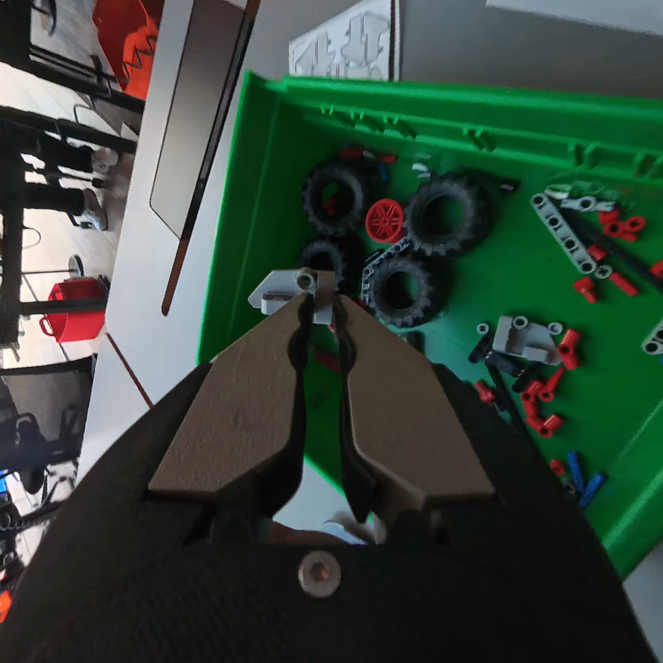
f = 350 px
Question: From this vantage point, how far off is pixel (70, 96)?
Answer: About 2.338 metres.

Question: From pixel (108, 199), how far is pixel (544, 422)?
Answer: It comes to 2.716 metres.

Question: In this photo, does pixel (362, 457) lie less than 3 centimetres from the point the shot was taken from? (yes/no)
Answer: No

